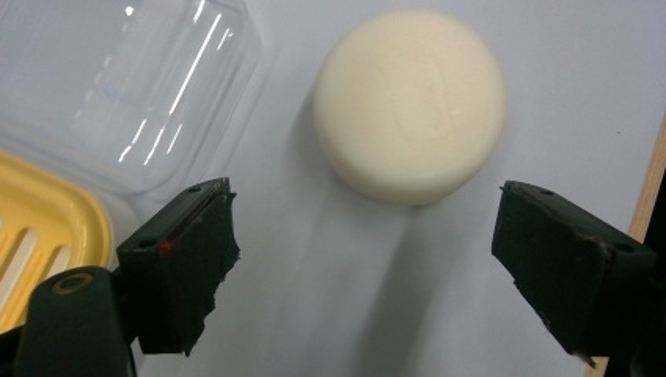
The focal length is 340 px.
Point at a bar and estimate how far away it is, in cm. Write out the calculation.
Location: (409, 107)
Edges: (339, 175), (478, 37)
Size in pixels = √((478 − 339)² + (175 − 37)²) = 196 px
Actual size ≈ 6.4 cm
Depth = focal length × actual size / size in pixels = 340 × 6.4 / 196 = 11.1 cm
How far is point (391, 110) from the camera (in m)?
0.106
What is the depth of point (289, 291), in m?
0.138
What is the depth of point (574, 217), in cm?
7.2
